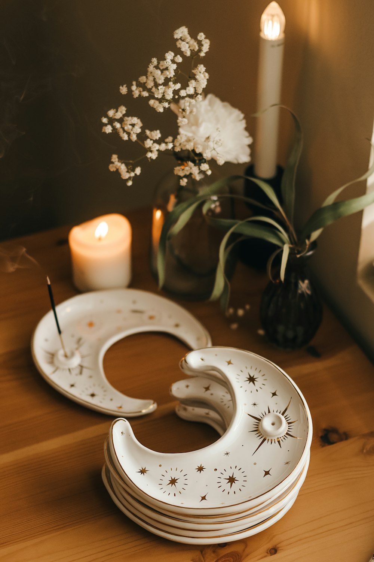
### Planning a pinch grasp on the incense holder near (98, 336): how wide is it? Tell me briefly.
About 138mm, judging by the image.

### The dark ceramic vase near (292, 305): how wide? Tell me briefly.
Roughly 51mm.

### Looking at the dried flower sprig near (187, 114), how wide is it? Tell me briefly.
I'd say 101mm.

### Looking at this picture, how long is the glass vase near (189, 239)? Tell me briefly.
About 116mm, I think.

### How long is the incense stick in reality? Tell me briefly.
Around 65mm long.

